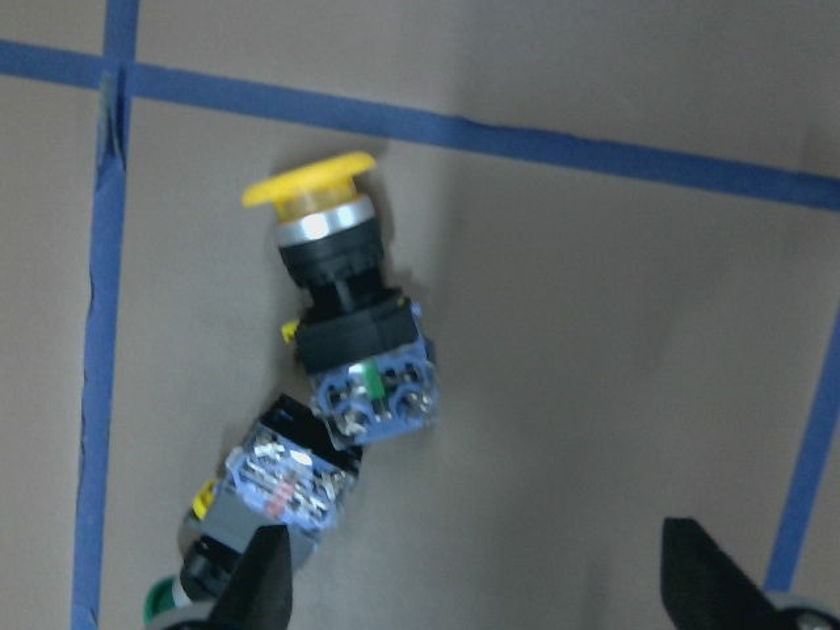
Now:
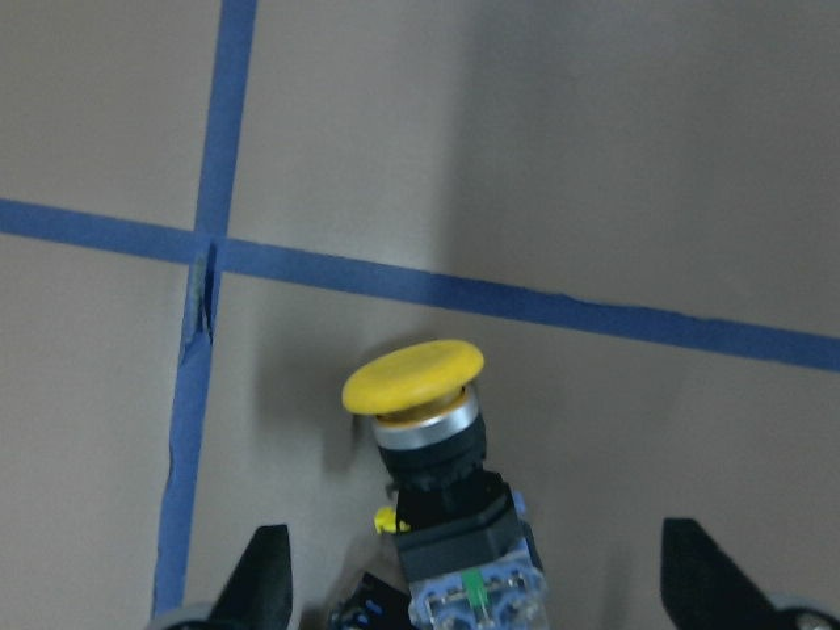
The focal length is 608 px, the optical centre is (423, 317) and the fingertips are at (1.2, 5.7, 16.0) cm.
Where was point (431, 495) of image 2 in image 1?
[328, 291]
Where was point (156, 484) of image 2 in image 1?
[80, 311]
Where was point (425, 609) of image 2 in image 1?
[326, 402]
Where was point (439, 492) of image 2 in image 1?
[334, 288]
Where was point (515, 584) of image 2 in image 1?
[409, 378]
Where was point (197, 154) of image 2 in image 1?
out of view
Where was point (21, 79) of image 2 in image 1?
out of view
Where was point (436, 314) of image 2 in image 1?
[342, 137]
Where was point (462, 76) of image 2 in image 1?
out of view
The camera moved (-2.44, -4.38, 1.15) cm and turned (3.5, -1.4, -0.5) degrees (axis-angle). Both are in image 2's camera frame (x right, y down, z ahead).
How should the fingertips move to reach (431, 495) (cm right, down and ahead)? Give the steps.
Same point in image 1: (328, 291)
Lens distortion: small
Corrected for the turn = (328, 291) rotated by (-3.5, 1.4, 0.5) degrees = (343, 327)
Shift in y = 327 - 495 = -168 px
Pixels from centre = 327 - 317 = 10 px
Depth = (focal length * move down - pixels from centre * move ahead) / shift = (608 * (-4.38) - 10 * 1.15) / (-168) = (-2663.04 - 11.5) / (-168) = -2674.54 / (-168) = 15.9 cm
Right of the camera = (x - centre x) * depth / focal length = (431 - 423) * 15.9 / 608 = 0.2 cm
Down from the camera = (y - centre y) * depth / focal length = (495 - 317) * 15.9 / 608 = 4.7 cm
From the fingertips = (right, down, depth) - fingertips = (0.2, 4.7, 15.9) - (1.2, 5.7, 16.0) = (-1.0, -1.0, -0.1) cm
If I closed now, would that point be between the fingertips? maybe
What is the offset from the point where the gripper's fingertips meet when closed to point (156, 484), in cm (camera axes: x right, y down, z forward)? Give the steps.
Same point in image 1: (80, 311)
Lens distortion: small
Corrected for the turn = (80, 311) rotated by (-3.5, 1.4, 0.5) degrees = (99, 345)
Shift in y = 345 - 484 = -139 px
Pixels from centre = 345 - 317 = 28 px
Depth = (focal length * move down - pixels from centre * move ahead) / shift = (608 * (-4.38) - 28 * 1.15) / (-139) = (-2663.04 - 32.2) / (-139) = -2695.24 / (-139) = 19.4 cm
Right of the camera = (x - centre x) * depth / focal length = (156 - 423) * 19.4 / 608 = -8.5 cm
Down from the camera = (y - centre y) * depth / focal length = (484 - 317) * 19.4 / 608 = 5.3 cm
From the fingertips = (right, down, depth) - fingertips = (-8.5, 5.3, 19.4) - (1.2, 5.7, 16.0) = (-9.7, -0.4, 3.4) cm
If I closed now, would that point be between the fingertips? no
